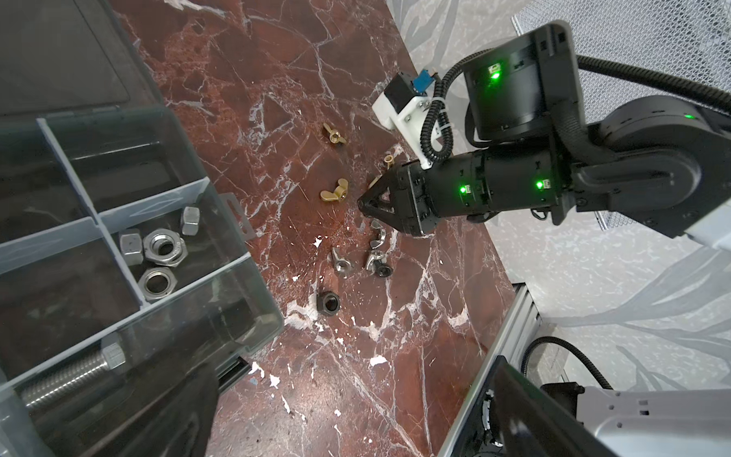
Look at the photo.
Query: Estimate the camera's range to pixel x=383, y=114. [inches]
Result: 11.3 in
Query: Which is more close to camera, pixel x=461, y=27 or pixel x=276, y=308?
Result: pixel x=276, y=308
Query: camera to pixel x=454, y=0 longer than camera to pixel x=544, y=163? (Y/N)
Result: Y
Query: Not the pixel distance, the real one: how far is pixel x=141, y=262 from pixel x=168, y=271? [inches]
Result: 0.8 in
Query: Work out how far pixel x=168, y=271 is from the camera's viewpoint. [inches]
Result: 8.6 in
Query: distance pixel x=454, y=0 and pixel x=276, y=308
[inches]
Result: 25.1 in
